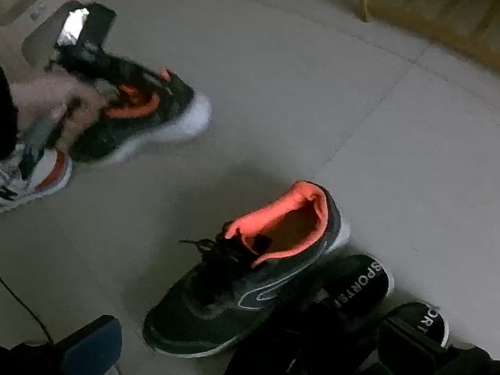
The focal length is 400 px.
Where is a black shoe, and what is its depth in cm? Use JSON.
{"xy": [254, 264], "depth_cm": 43.1}
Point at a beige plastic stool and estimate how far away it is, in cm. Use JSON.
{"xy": [10, 6], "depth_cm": 104.1}
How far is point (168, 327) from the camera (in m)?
0.471
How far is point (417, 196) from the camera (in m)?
0.508
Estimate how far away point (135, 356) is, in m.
0.535
